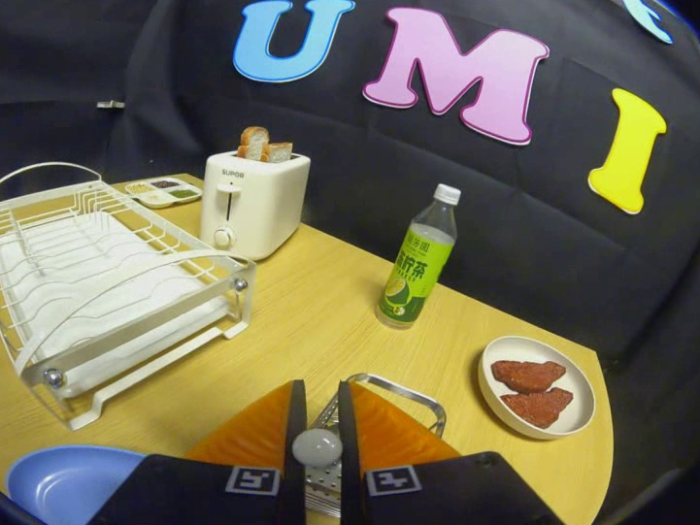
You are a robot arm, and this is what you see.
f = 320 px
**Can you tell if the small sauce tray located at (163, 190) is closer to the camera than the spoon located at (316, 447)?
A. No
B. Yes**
A

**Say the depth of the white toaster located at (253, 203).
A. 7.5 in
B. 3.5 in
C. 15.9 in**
C

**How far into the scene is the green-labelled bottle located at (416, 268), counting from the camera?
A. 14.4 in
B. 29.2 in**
A

